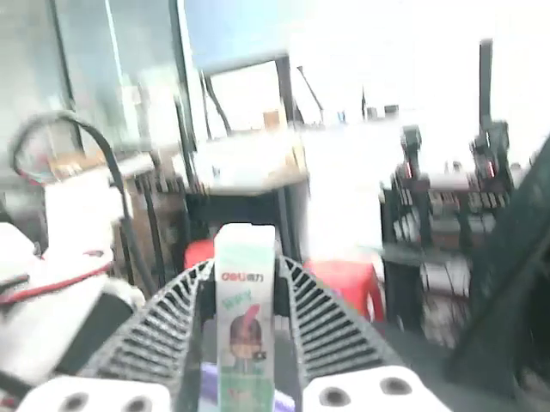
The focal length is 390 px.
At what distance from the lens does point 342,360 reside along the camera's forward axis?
0.089 meters

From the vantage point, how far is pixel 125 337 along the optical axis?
0.091m

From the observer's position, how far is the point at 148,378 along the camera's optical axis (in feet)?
0.272

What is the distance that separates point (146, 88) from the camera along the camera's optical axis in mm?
2935

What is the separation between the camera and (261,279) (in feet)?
0.405

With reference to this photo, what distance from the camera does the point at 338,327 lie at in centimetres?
9.8

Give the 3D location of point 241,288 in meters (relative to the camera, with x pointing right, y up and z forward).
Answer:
(-0.013, -0.026, 0.124)

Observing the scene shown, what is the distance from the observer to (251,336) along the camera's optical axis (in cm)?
12.7

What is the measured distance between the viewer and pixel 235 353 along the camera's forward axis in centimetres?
12.8

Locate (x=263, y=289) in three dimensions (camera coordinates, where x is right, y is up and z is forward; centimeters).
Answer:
(-0.6, -2.7, 12.4)

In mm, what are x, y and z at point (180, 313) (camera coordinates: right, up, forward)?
(-27, -28, 103)

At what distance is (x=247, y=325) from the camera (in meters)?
0.126
